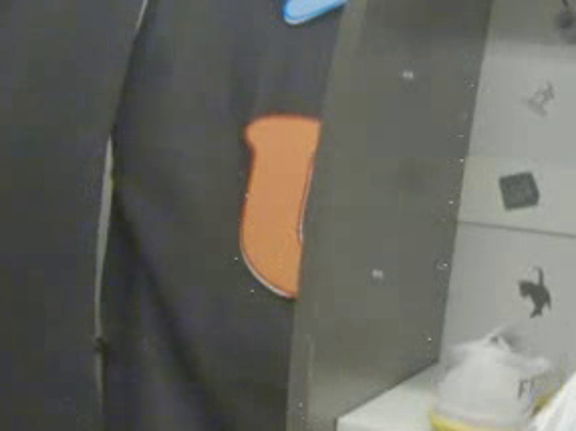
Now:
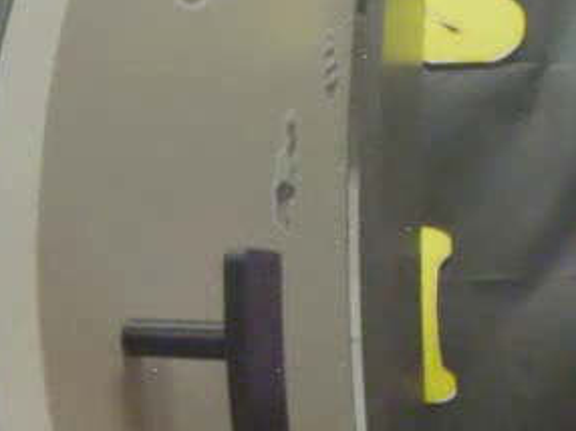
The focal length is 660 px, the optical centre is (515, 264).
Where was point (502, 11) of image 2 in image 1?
out of view
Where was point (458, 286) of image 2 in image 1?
out of view
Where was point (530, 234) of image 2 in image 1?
out of view
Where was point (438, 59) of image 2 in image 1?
out of view
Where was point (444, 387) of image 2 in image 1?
out of view
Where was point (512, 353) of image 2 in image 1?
out of view
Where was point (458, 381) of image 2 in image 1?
out of view
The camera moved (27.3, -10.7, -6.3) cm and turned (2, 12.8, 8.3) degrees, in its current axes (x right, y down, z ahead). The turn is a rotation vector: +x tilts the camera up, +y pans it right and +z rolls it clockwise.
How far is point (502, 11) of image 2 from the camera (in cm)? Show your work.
In image 1: out of view, so can't triangulate
Depth ~ 105.3 cm
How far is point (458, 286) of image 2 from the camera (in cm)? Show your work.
In image 1: out of view, so can't triangulate
Depth ~ 104.7 cm
